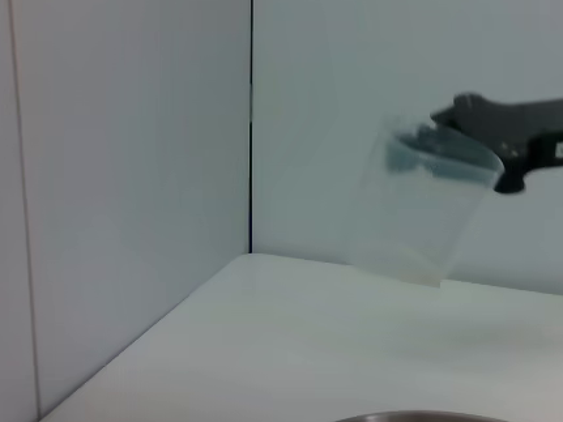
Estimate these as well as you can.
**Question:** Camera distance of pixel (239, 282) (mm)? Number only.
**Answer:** 870

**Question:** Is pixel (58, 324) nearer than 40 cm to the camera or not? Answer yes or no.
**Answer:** No.

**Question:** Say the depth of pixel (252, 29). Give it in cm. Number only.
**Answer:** 88.9

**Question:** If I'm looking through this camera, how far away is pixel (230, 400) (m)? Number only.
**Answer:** 0.635

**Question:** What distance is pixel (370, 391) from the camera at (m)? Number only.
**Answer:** 0.650

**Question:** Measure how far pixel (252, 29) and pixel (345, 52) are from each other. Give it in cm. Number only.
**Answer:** 11.1

